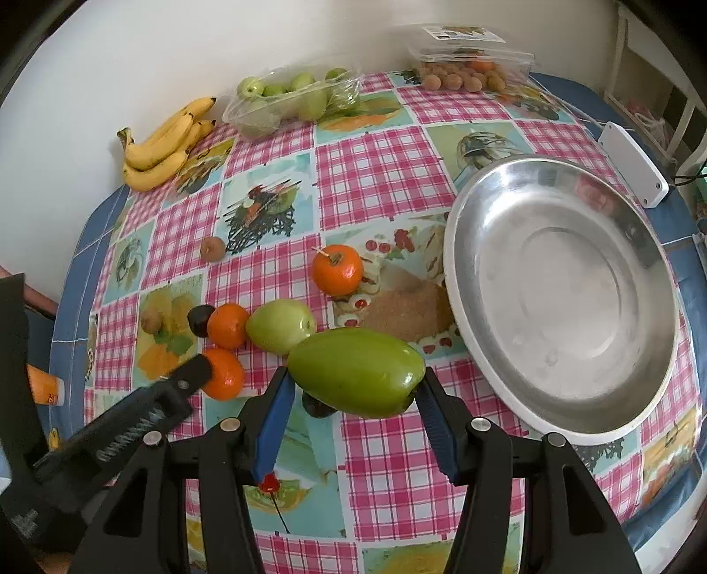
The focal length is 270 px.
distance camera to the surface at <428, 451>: 0.151 meters.
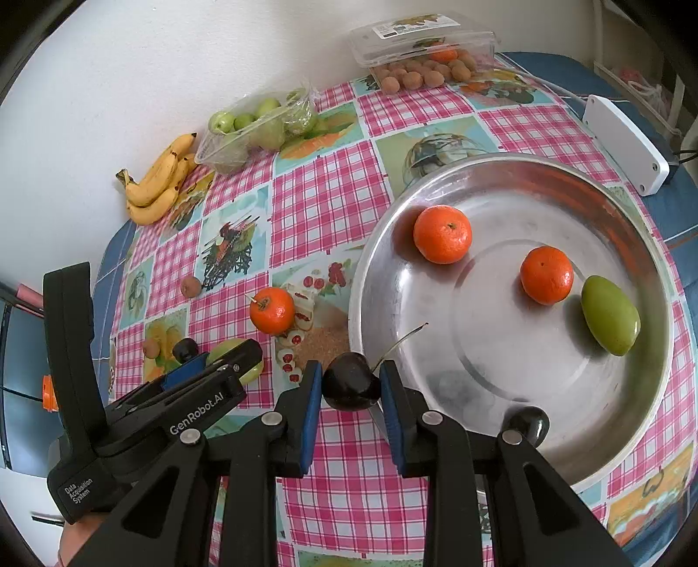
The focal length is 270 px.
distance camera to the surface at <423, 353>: 0.166 meters.
